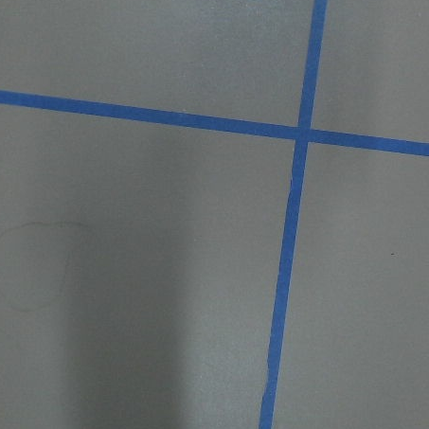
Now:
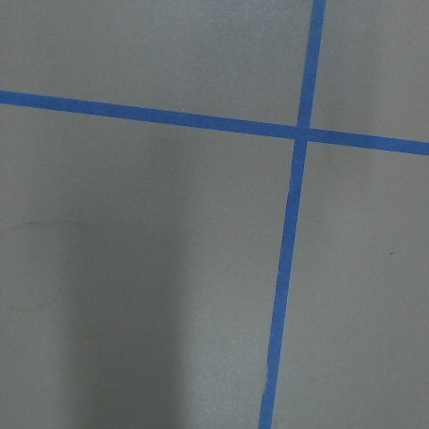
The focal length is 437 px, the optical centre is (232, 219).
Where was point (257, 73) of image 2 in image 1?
[257, 74]
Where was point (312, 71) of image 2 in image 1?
[313, 72]
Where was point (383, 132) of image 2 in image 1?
[383, 132]
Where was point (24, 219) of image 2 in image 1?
[24, 219]
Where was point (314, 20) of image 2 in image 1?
[315, 21]
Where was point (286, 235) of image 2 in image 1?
[287, 235]
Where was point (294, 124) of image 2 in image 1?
[295, 125]
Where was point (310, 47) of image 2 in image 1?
[311, 48]
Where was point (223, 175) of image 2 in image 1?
[223, 176]
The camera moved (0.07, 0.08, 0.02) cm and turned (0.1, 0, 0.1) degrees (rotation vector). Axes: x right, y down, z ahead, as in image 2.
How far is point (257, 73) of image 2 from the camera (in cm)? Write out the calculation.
Match in image 1: (257, 74)
Lens distortion: small
With the camera's turn undone = (257, 74) rotated by (-0.1, 0, -0.1) degrees = (257, 75)
Shift in y = 75 - 73 = 2 px, too small to triangulate
Depth: about 34.3 cm
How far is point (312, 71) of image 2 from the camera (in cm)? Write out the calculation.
Match in image 1: (313, 72)
Lens distortion: small
With the camera's turn undone = (313, 72) rotated by (-0.1, 0, -0.1) degrees = (313, 73)
Shift in y = 73 - 71 = 2 px, too small to triangulate
Depth: about 34.4 cm
